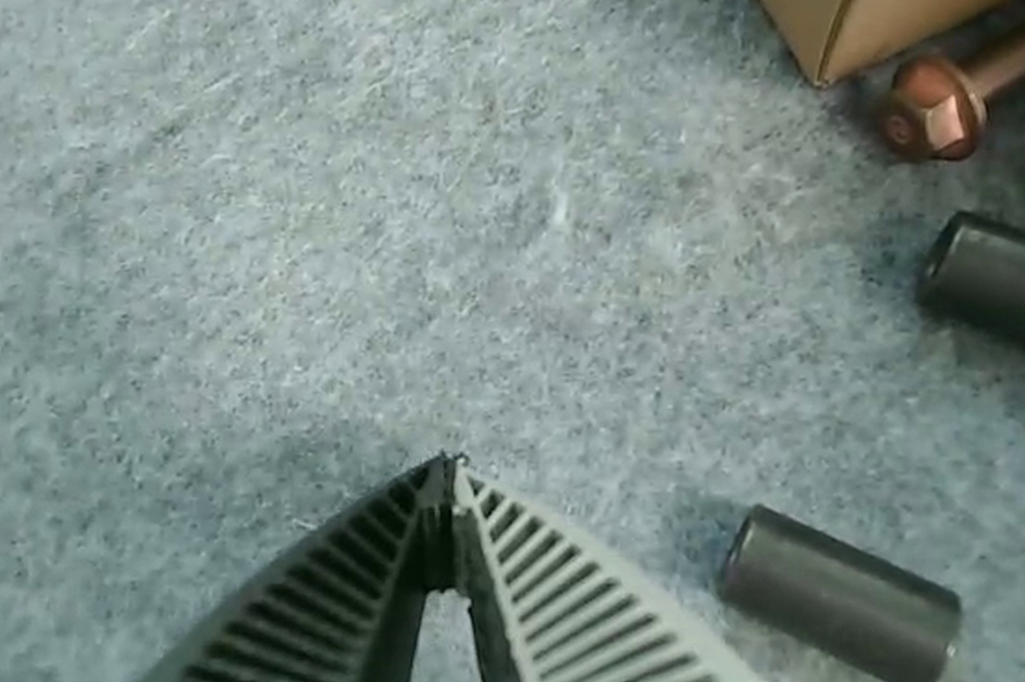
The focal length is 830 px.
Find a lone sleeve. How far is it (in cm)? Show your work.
Position in the image: (840, 599)
Edge pixels: (819, 648), (863, 552)
Size in pixels = √((863 - 819)² + (648 - 552)²) = 106 px
Actual size ≈ 1.7 cm
Depth = focal length × actual size / size in pixels = 830 × 1.7 / 106 = 13.3 cm
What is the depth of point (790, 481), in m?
0.15
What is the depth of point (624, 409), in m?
0.16
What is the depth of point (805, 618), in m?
0.13
